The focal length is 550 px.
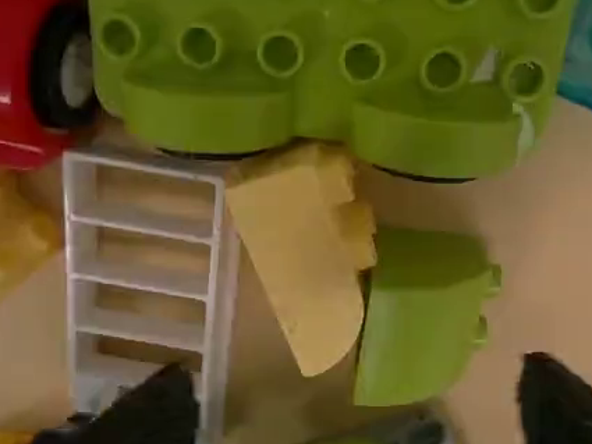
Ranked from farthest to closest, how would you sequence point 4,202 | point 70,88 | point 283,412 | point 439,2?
point 283,412 > point 4,202 > point 70,88 > point 439,2

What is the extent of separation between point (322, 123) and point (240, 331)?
0.076 metres

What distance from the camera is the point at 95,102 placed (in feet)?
0.428

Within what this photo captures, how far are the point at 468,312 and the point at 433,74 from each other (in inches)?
2.21

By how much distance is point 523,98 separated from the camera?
0.342ft

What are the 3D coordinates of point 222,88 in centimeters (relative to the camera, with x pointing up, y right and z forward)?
(2.6, -1.4, 10.7)

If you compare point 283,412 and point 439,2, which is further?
point 283,412

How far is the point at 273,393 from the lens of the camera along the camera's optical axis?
172 mm

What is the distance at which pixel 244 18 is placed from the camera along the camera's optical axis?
107 millimetres

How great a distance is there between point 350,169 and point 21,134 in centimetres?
7.0

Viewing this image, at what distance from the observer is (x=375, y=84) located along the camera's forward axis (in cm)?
10.8

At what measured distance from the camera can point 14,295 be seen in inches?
6.74

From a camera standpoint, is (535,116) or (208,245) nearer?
(535,116)

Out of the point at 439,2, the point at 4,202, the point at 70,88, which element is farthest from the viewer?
the point at 4,202

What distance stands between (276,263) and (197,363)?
2.46 inches

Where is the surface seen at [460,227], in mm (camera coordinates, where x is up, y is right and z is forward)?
(-2, 44, 142)

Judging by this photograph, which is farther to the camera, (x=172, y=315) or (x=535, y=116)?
(x=172, y=315)

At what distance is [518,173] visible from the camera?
0.133 meters

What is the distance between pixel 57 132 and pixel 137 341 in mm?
66

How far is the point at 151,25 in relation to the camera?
0.358ft

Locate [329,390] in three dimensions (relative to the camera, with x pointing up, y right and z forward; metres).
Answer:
(-0.051, 0.010, 0.169)

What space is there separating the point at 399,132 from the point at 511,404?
103 mm

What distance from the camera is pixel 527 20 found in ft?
0.327
